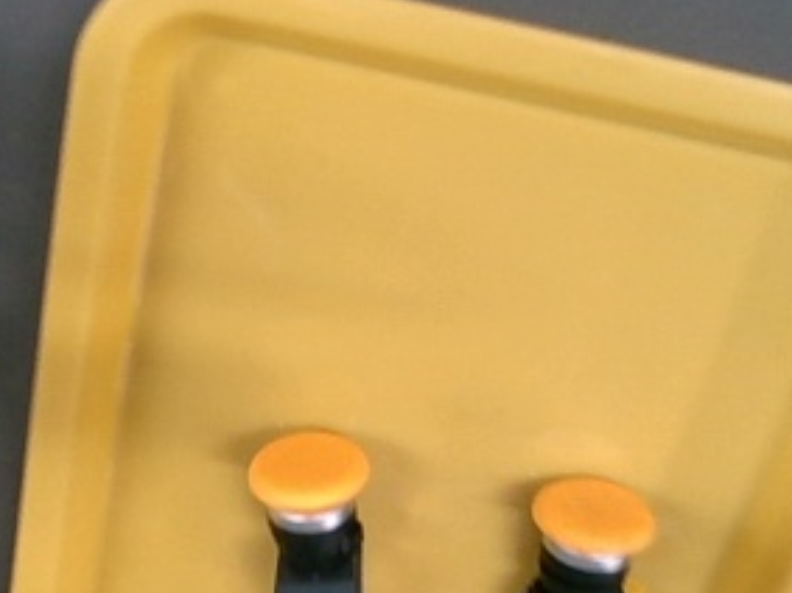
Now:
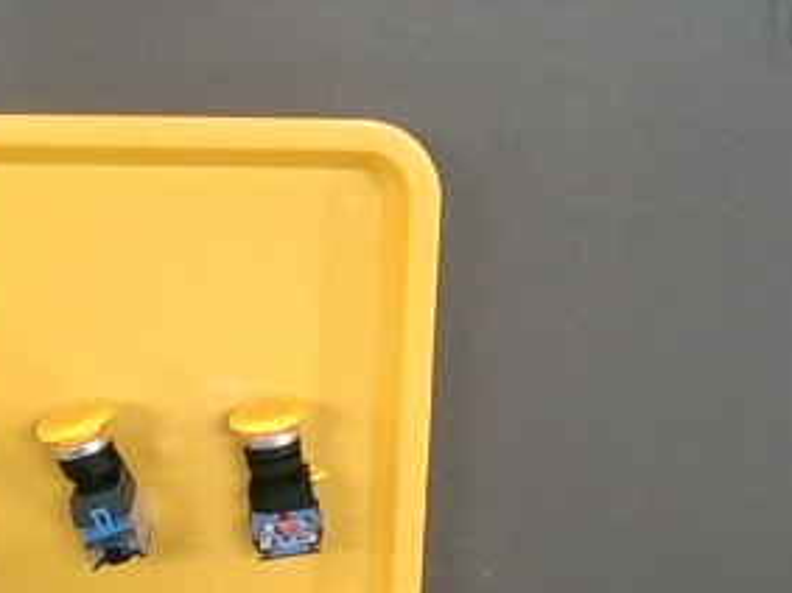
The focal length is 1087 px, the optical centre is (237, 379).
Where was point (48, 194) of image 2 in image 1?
[340, 110]
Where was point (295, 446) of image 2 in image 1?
[621, 573]
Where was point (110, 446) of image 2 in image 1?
[352, 518]
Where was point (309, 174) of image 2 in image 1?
[767, 165]
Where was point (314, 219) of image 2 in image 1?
[751, 236]
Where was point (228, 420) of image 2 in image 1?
[527, 501]
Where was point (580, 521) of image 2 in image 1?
out of view
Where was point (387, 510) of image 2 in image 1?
out of view
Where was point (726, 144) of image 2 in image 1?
out of view
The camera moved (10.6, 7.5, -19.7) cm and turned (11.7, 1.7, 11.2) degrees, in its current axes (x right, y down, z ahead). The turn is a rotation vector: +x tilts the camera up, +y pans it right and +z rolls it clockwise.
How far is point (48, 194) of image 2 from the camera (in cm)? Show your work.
Match in image 1: (340, 110)
Lens distortion: small
With the camera's turn undone = (340, 110) rotated by (-11.7, -1.7, -11.2) degrees = (274, 325)
Parallax in x = 274 - 48 = 226 px
Pixels from centre = 274 - 237 = 37 px
Depth = (focal length · move right - pixels from centre · move ahead) / parallax = (1087 · 10.6 - 37 · (-19.7)) / 226 = (11522.2 - (-728.9)) / 226 = 12251.1 / 226 = 54.2 cm
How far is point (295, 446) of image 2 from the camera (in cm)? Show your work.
Match in image 1: (621, 573)
Lens distortion: small
With the camera's turn undone = (621, 573) rotated by (-11.7, -1.7, -11.2) degrees = (658, 728)
Parallax in x = 658 - 295 = 363 px
Pixels from centre = 658 - 237 = 421 px
Depth = (focal length · move right - pixels from centre · move ahead) / parallax = (1087 · 10.6 - 421 · (-19.7)) / 363 = (11522.2 - (-8293.7)) / 363 = 19815.9 / 363 = 54.6 cm
